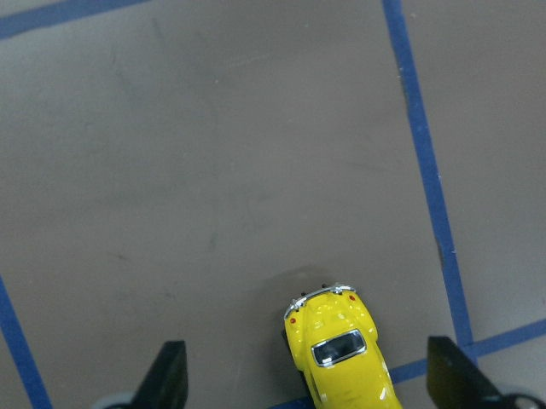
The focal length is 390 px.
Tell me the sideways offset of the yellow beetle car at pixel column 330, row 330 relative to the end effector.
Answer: Right by 1.6 centimetres.
